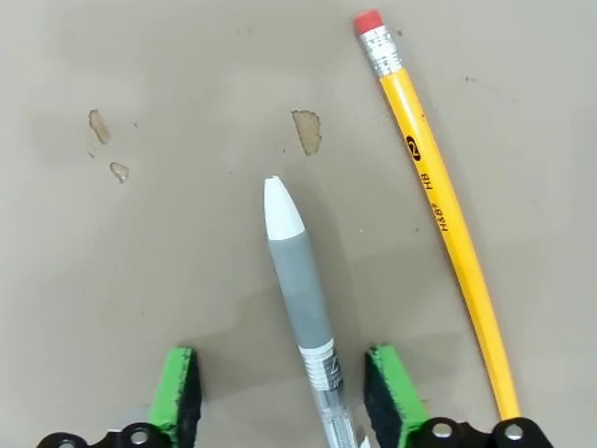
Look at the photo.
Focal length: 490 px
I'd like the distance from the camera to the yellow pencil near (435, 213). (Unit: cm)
around 13.3 centimetres
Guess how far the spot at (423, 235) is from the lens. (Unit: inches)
around 5.4 inches
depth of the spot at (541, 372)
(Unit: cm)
around 15.4 centimetres
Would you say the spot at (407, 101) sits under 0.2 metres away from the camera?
yep
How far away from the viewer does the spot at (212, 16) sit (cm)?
around 11.9 centimetres
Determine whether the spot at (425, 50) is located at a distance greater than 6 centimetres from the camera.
yep
